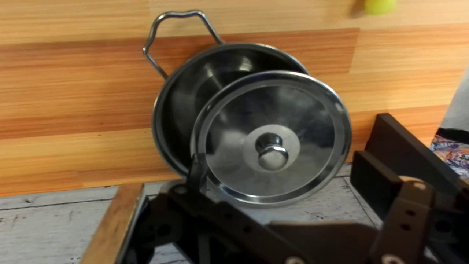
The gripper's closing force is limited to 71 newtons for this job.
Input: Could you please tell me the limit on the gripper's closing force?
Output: 71 newtons.
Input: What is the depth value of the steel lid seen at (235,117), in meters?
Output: 0.15 metres.
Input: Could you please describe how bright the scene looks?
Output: Fairly bright and clearly lit.
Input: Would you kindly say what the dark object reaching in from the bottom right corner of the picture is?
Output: It appears to be part of the black robot gripper.
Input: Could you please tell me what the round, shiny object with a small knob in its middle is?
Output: It is a metal lid.
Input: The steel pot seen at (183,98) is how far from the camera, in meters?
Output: 0.16 metres.
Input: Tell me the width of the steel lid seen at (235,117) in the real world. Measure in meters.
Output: 0.09 metres.
